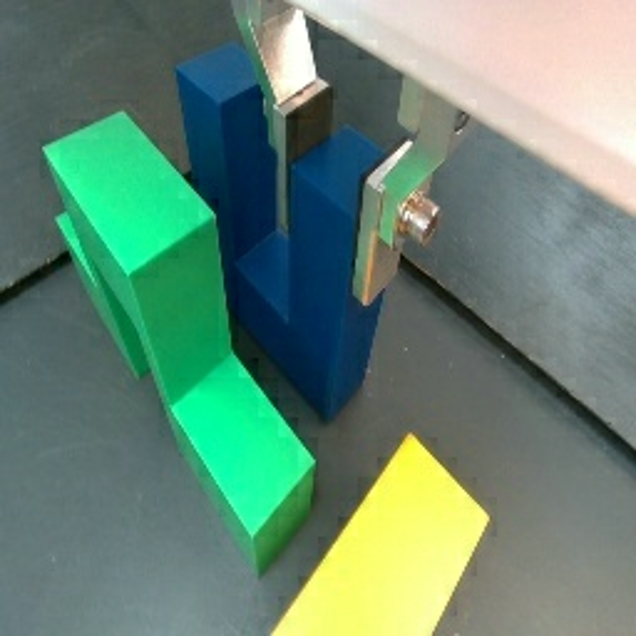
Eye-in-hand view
measured depth of the surface at (351, 535) - 13.9 centimetres.
farther one between the surface at (433, 428) and the surface at (249, 458) - The surface at (433, 428).
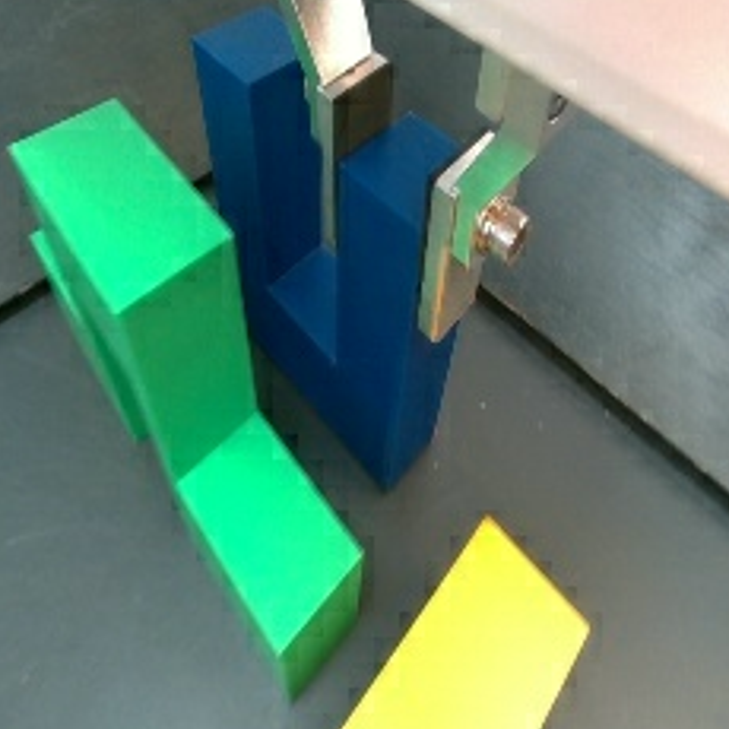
measured depth of the surface at (299, 33) - 12.3 centimetres.
farther one between the surface at (442, 283) and the surface at (267, 448) - The surface at (267, 448).
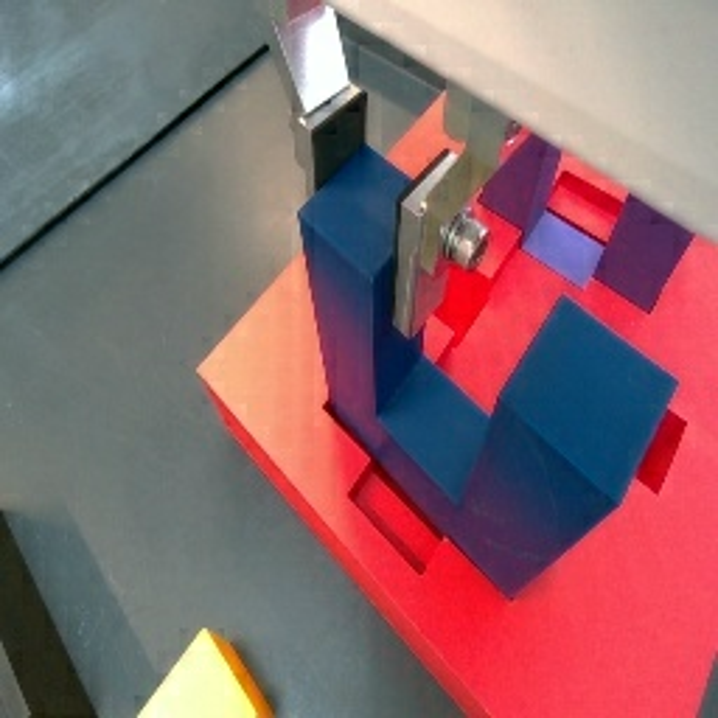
measured depth of the surface at (495, 360) - 22.8 centimetres.
farther one between the surface at (486, 231) and the surface at (343, 674) - The surface at (343, 674).
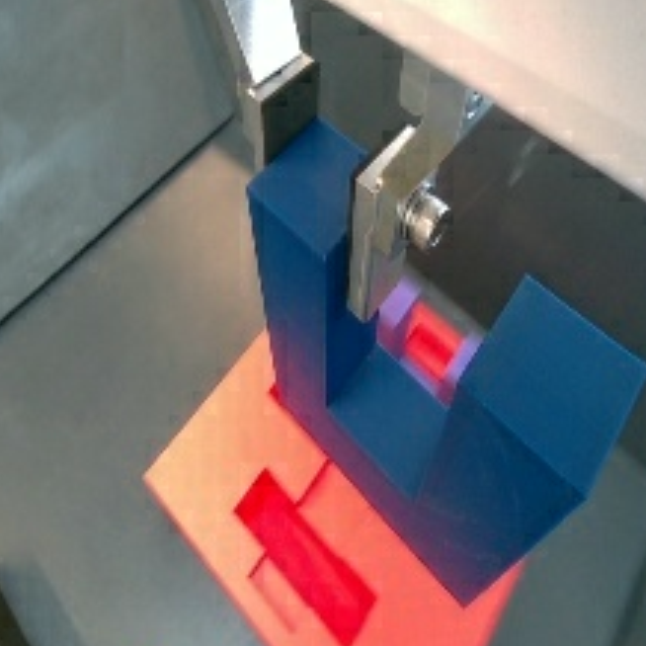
measured depth of the surface at (614, 564) - 37.2 centimetres.
farther one between the surface at (188, 48) and the surface at (368, 250) - The surface at (188, 48).
